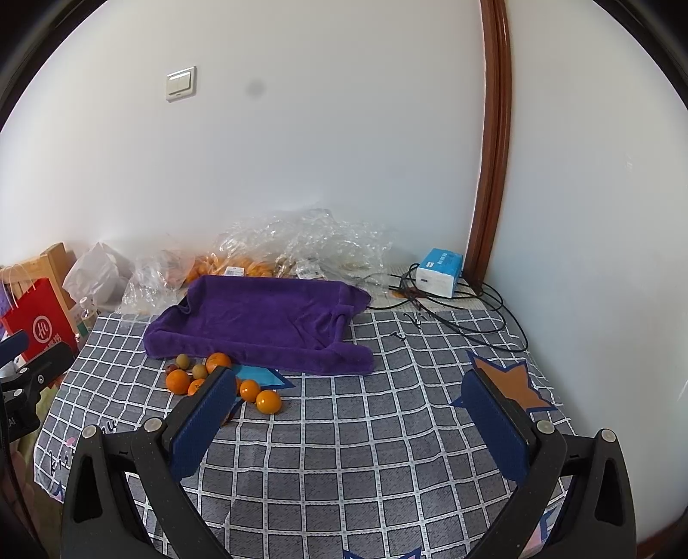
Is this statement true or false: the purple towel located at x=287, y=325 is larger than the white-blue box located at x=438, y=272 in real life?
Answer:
true
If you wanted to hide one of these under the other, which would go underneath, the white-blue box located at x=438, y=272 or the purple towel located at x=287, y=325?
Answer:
the white-blue box
